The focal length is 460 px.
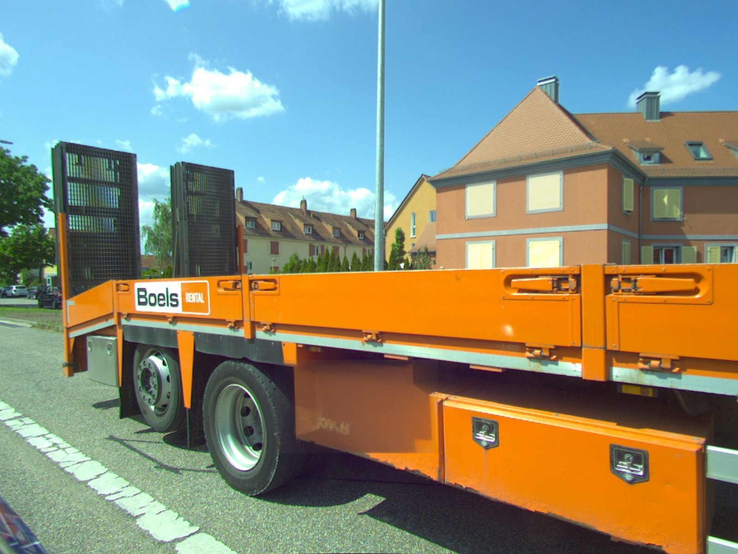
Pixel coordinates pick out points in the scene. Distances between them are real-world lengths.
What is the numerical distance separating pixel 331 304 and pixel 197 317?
143 centimetres

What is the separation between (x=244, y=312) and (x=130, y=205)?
3986mm

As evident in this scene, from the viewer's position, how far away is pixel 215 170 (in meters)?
7.00

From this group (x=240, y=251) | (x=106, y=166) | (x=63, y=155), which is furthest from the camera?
(x=240, y=251)

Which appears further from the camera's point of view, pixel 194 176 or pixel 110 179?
pixel 194 176

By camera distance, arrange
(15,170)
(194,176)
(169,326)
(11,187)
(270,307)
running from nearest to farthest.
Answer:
(270,307)
(169,326)
(194,176)
(11,187)
(15,170)

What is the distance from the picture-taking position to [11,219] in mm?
30114

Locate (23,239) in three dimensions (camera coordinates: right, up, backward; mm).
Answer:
(-44839, 4691, -58557)

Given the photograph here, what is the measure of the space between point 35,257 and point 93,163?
219 feet

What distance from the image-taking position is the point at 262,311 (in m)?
2.90

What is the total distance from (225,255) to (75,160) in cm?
233

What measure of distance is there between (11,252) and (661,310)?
75929mm

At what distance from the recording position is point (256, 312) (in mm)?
2940

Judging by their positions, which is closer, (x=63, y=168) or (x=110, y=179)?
(x=63, y=168)

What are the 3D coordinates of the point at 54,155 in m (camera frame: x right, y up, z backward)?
(-3.90, 1.46, -5.59)

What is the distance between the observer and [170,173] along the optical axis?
6.73m

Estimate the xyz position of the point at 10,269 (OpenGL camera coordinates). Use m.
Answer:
(-55.70, 1.04, -70.05)

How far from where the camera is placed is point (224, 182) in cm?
714

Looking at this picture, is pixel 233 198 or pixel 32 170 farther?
pixel 32 170

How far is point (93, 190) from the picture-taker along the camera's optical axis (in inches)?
228

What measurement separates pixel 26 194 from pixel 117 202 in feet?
99.0

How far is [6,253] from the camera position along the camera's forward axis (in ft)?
217

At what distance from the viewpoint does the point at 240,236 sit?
23.8 feet
